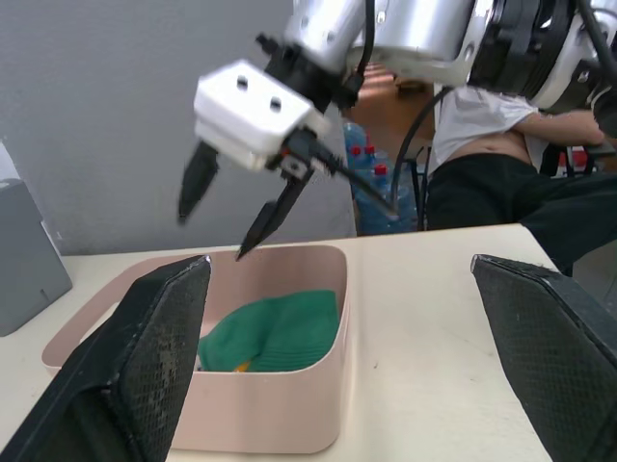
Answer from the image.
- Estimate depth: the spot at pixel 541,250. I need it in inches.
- About 18.8 inches.
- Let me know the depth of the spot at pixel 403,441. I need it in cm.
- 28.9 centimeters or so.
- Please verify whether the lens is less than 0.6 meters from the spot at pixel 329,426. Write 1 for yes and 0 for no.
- 1
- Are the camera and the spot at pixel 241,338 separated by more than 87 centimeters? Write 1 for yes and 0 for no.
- 0
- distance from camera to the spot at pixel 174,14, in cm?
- Somewhere near 52.1 centimeters.
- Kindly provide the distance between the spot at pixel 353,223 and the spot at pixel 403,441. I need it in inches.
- Just about 14.4 inches.
